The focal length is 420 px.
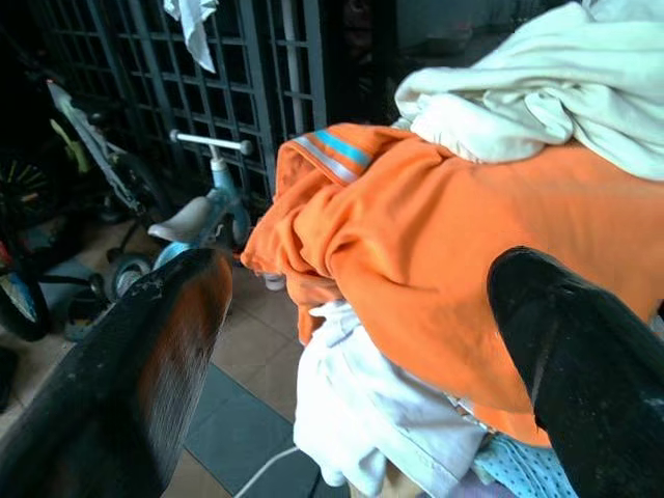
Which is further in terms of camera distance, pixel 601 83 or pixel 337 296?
pixel 337 296

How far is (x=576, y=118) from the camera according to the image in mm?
247

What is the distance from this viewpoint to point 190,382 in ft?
0.257

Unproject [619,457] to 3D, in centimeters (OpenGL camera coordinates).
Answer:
(4.1, -3.0, -6.1)

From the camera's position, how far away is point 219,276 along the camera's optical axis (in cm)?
9.8

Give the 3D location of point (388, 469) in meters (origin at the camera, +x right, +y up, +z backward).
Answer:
(0.038, -0.166, -0.318)

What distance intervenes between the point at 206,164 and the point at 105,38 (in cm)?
50.2

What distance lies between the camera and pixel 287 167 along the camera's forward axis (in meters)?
0.351

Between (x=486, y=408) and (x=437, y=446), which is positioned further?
(x=437, y=446)

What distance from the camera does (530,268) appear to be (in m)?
0.091

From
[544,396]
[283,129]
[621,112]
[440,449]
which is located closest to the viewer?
[544,396]

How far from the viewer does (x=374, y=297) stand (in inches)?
10.21

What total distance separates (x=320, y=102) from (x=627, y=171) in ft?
3.022

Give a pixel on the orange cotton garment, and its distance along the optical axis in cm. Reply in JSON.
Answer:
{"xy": [437, 259], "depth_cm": 24.1}

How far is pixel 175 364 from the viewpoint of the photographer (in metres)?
0.071

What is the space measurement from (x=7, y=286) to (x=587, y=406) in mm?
1364

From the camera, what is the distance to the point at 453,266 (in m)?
0.237

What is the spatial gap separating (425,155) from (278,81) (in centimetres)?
93.2
